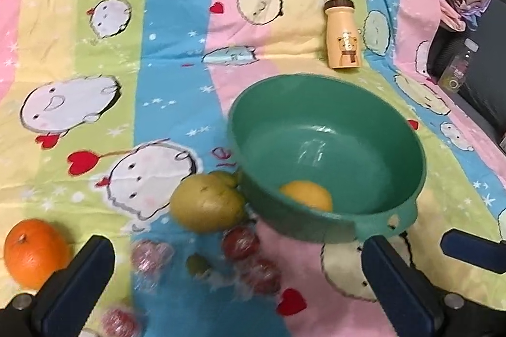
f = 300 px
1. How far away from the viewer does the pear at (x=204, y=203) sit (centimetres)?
24.0 cm
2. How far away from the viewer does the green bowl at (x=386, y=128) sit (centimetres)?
33.0 cm
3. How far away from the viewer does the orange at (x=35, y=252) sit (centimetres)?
18.6 cm
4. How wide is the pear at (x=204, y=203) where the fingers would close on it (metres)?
0.066 m
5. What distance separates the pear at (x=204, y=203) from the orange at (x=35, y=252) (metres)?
0.151 m
